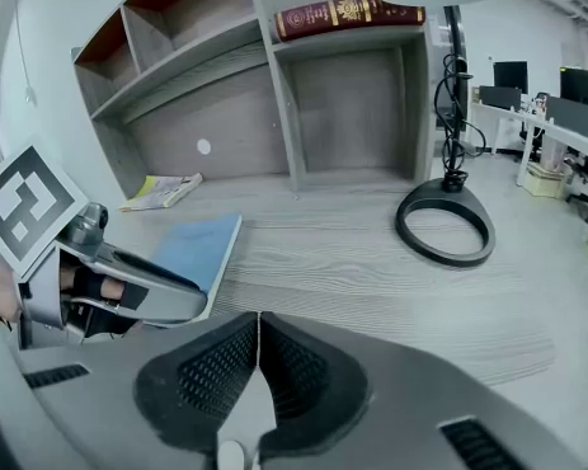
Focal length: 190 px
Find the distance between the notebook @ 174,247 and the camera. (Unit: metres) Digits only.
0.296

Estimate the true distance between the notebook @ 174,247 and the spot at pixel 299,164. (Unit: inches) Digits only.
11.9

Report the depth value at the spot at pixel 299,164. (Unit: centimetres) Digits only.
40.2

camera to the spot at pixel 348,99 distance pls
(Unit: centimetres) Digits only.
38.0

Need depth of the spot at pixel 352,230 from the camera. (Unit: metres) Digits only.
0.283

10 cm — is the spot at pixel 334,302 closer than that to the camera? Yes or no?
no

